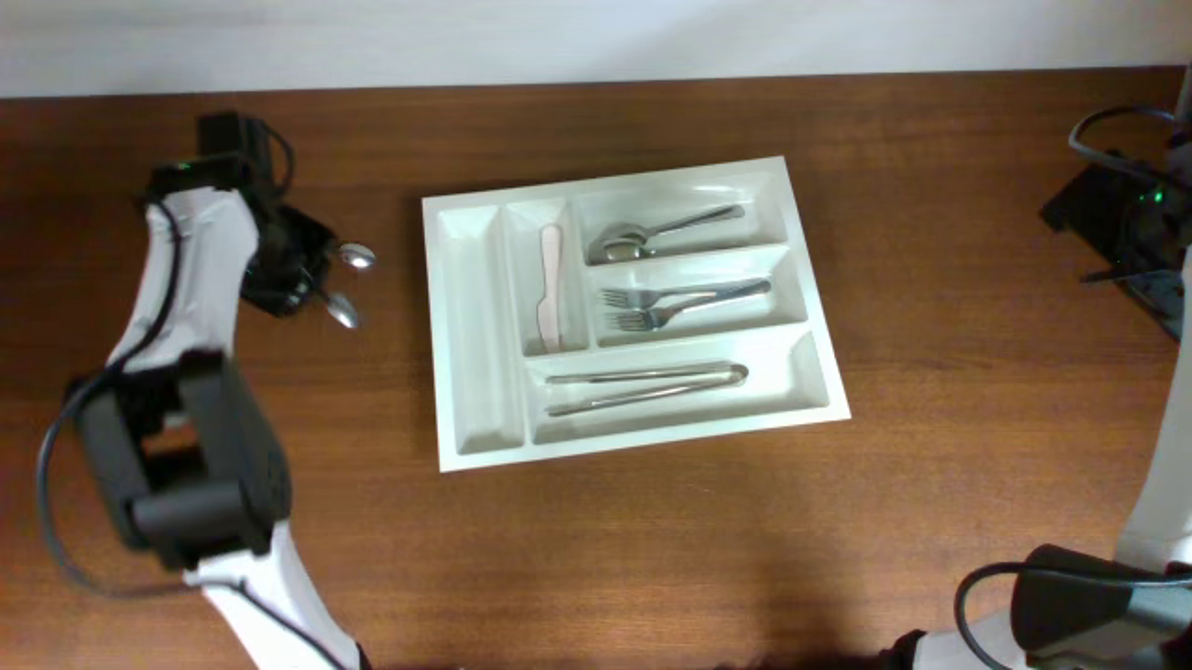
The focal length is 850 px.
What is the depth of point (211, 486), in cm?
52.1
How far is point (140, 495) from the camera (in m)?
0.518
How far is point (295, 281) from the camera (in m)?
0.821
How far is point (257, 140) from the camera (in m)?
0.757
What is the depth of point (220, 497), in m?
0.523
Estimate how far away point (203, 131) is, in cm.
72.8
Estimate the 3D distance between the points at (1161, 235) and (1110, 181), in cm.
10.6
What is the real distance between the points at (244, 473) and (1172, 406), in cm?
52.9
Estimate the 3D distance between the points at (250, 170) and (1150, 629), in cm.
65.4
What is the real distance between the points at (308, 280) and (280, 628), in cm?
35.2
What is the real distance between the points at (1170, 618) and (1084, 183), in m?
0.352
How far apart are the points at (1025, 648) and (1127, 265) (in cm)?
28.4
